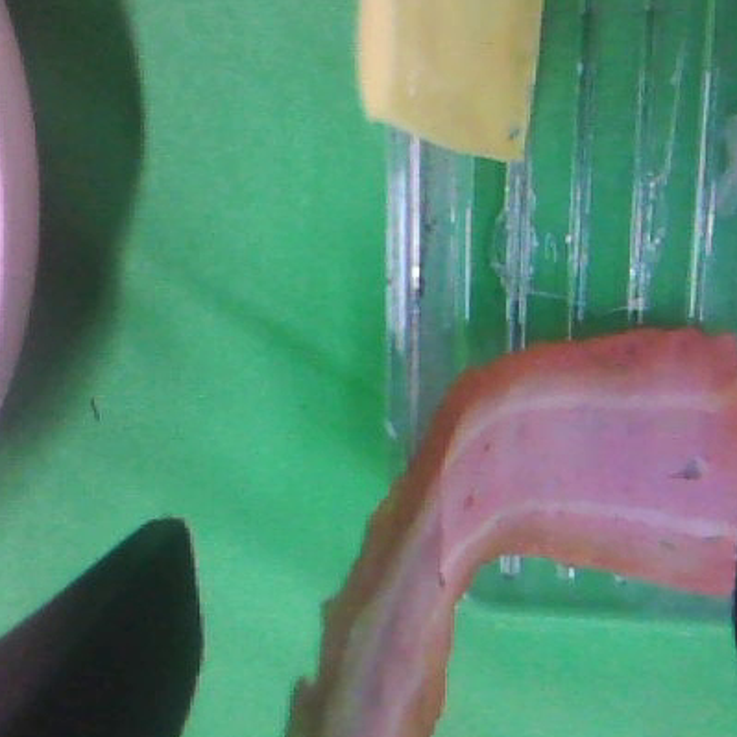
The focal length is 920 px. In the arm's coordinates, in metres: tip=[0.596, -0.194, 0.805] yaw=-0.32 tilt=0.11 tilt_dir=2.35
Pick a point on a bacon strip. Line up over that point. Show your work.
Bacon strip: pixel (612, 453)
Spot straight below the gripper: (459, 508)
Gap right in the image ≈ 0.026 m
Gap up in the image ≈ -0.005 m (measured in the arm's xy plane; from this camera angle, the point appears above the landing spot)
Image right, in the arm's axes = (cos(yaw), sin(yaw)) = (cos(-0.32), sin(-0.32)) = (0.949, -0.315)
Image up, in the arm's axes = (-sin(yaw), cos(yaw)) = (0.315, 0.949)
Move = gap right × image right + gap up × image up = 0.026 × (0.949, -0.315) + (-0.005) × (0.315, 0.949) = (0.023, -0.013) m
Target = tip + move = (0.596, -0.194) + (0.023, -0.013) = (0.619, -0.207) m
Distance to move = √(0.023² + (-0.013)²) = 0.026 m
Already lined up (within 0.02 m)? 0.026 ≥ 0.02, so no
